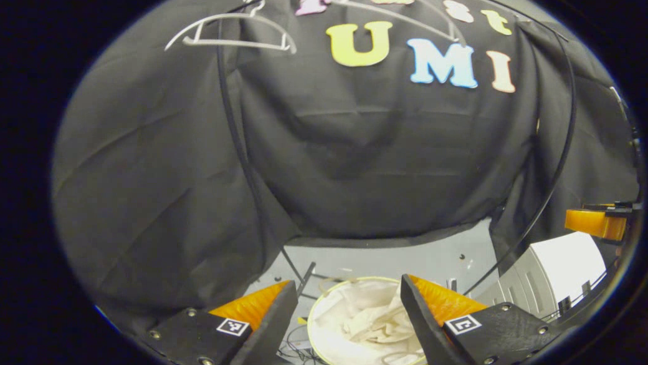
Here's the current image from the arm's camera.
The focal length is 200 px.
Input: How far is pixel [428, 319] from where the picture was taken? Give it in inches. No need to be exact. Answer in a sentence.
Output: From where the picture was taken, pixel [428, 319] is about 3 inches away.
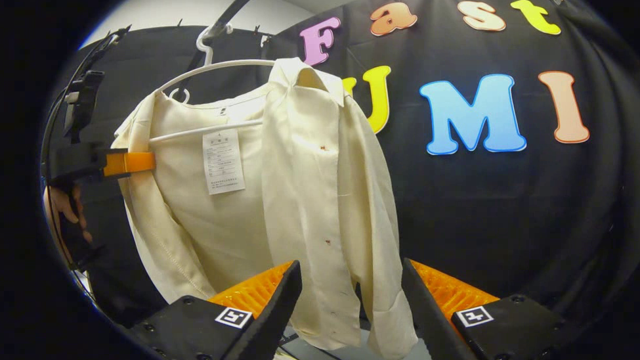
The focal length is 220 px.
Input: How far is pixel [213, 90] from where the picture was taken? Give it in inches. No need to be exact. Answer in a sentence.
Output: From where the picture was taken, pixel [213, 90] is about 41 inches away.
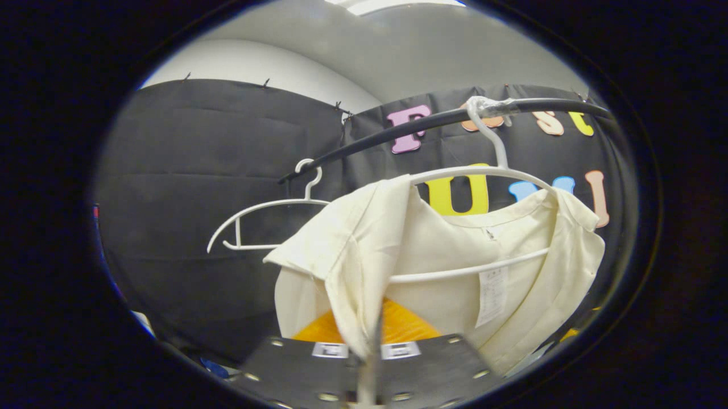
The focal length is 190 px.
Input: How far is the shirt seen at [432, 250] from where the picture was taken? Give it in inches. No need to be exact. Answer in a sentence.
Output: From where the picture was taken, the shirt seen at [432, 250] is about 6 inches away.
